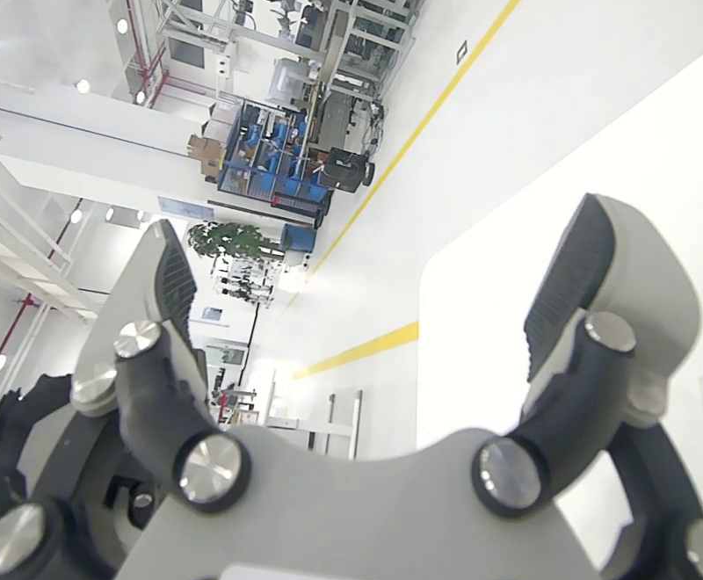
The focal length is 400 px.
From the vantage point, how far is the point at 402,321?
97.69 inches

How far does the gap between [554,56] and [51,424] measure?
6.017 ft

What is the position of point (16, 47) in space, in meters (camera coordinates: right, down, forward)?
(-4.528, -3.266, 4.790)

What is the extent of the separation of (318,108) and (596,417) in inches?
181.61

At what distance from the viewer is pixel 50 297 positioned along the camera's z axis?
6967mm

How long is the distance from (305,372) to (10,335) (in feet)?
17.961

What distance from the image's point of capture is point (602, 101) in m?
1.159

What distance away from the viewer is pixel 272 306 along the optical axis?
744.2 cm

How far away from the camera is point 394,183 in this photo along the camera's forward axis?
3.061 m

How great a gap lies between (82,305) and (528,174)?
7.706 meters

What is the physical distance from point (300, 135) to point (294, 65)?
3.073 ft

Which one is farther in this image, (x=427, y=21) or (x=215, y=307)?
(x=215, y=307)

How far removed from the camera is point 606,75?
1142 mm

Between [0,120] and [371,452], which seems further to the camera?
[0,120]

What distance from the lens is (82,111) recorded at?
16.102 feet

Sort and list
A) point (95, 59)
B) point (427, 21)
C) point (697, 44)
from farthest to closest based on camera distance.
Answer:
point (95, 59)
point (427, 21)
point (697, 44)

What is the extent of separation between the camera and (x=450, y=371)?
1.919 feet

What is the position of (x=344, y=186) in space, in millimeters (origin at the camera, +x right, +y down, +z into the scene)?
(-66, -1151, 4140)

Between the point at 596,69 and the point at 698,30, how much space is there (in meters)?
0.325

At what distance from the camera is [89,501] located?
8.1 cm

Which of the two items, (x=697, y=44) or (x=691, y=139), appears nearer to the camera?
(x=691, y=139)

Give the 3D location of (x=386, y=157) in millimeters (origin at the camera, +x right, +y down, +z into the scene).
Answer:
(321, -1225, 3408)

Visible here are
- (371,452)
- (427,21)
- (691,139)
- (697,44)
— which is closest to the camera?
(691,139)
